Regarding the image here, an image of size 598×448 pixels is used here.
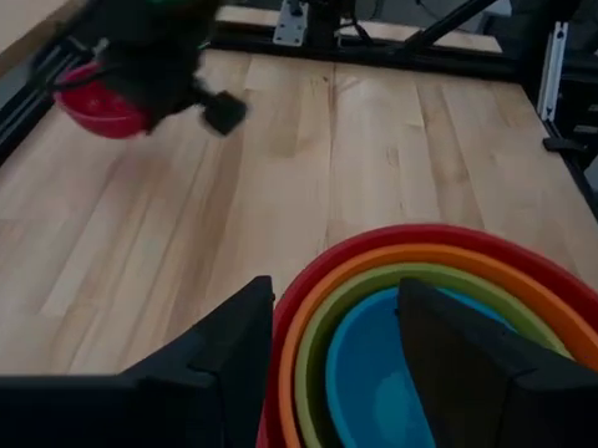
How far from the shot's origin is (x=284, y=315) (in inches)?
10.46

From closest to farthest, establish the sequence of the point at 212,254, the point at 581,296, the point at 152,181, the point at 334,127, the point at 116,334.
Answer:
the point at 581,296
the point at 116,334
the point at 212,254
the point at 152,181
the point at 334,127

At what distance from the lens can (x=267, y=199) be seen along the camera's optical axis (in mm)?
474

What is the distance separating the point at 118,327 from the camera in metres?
0.36

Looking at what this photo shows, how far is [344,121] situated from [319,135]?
0.05 metres

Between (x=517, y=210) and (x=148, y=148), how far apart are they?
0.47 meters

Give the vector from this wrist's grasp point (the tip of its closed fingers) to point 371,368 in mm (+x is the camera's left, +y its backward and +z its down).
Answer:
(-41, -184, 86)

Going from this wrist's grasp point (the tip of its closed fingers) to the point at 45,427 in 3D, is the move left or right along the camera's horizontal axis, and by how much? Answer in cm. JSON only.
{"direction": "left", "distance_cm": 3.5}

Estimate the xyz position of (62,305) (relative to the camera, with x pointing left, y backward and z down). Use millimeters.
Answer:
(214, -367, 74)

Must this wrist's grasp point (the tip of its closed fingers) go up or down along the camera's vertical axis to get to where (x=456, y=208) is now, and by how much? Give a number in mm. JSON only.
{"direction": "up", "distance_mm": 39}

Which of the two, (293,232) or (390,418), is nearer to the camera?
(390,418)

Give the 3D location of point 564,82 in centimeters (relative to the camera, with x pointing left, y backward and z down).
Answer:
(-47.6, -70.7, -25.3)

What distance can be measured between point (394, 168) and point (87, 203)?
372mm

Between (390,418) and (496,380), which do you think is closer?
(496,380)

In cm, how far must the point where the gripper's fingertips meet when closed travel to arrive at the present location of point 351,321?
18.0

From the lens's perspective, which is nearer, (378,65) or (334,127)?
(334,127)

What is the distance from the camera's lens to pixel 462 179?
1.725 feet

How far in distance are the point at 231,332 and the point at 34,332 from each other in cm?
35.9

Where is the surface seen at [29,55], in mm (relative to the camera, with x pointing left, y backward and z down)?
(409, -618, -256)

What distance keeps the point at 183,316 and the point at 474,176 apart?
1.330ft

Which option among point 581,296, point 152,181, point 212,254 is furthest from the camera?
point 152,181

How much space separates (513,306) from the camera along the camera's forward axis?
29.2cm

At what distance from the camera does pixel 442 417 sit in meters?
0.08

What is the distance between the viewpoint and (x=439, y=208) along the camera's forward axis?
48.6 centimetres

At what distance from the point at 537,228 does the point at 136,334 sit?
17.99 inches

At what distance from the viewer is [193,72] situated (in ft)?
1.29

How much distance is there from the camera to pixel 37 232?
16.49 inches
